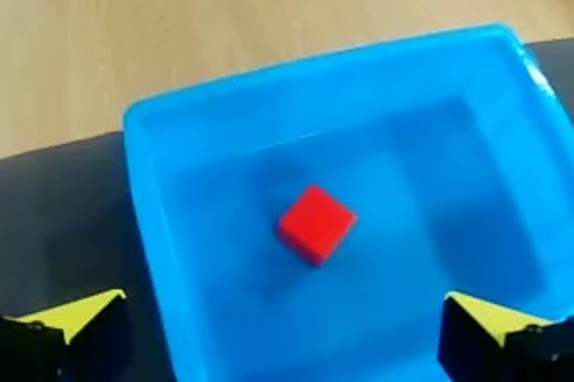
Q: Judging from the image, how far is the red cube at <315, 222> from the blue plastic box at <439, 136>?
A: ~11.2cm
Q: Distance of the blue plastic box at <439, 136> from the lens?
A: The camera is 27.0cm from the blue plastic box at <439, 136>.
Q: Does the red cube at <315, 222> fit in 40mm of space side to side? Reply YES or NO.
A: YES.
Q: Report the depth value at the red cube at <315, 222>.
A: That's 21.2cm.
